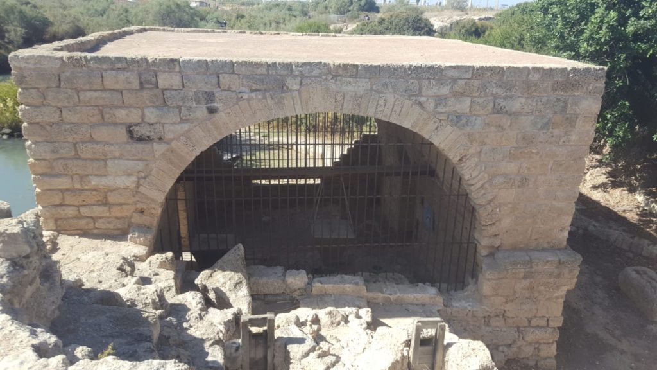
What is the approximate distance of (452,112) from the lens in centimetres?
462

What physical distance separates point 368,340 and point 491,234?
6.79 ft

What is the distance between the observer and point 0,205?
3.17 meters

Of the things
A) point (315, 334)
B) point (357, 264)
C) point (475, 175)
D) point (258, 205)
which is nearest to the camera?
point (315, 334)

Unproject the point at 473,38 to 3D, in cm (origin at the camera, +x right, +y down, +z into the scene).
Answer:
(739, -745, 2341)

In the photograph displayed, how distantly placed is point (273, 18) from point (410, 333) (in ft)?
127

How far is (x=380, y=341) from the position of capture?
3764 mm

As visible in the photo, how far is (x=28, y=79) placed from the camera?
13.7ft

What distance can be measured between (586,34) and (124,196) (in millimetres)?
8019

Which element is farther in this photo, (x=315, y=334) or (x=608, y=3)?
(x=608, y=3)

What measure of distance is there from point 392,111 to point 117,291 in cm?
294

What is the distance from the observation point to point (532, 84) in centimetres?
464

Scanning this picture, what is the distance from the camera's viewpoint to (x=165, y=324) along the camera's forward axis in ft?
11.0

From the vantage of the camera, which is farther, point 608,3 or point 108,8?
point 108,8

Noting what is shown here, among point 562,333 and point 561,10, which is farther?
point 561,10

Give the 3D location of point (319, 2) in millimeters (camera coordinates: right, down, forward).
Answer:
(-1075, -22566, 57125)

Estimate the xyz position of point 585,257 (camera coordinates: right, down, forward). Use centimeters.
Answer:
(467, 132, 836)

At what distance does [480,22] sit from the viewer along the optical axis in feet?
112

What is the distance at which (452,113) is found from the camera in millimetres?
4625

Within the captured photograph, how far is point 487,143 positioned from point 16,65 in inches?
179

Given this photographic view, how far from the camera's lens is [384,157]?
350 inches

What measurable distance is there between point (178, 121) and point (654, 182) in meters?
9.90

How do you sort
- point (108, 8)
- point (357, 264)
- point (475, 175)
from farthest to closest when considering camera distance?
point (108, 8) → point (357, 264) → point (475, 175)
